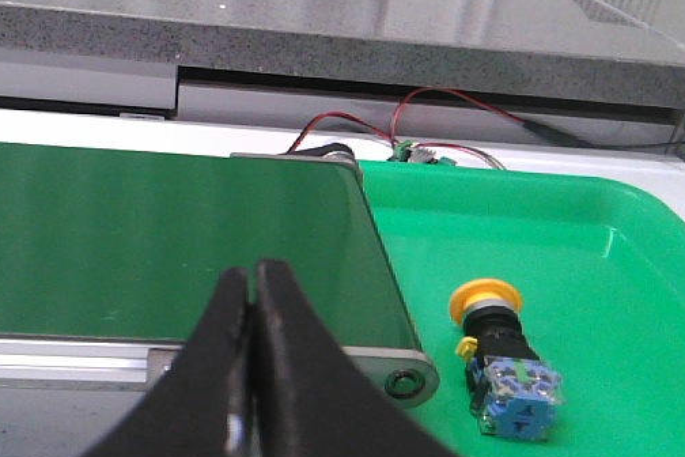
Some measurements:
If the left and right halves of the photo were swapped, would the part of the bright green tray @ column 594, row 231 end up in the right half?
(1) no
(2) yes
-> (1)
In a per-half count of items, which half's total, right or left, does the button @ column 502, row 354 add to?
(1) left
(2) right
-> (2)
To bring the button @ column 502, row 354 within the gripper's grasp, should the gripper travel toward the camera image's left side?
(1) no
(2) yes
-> (1)
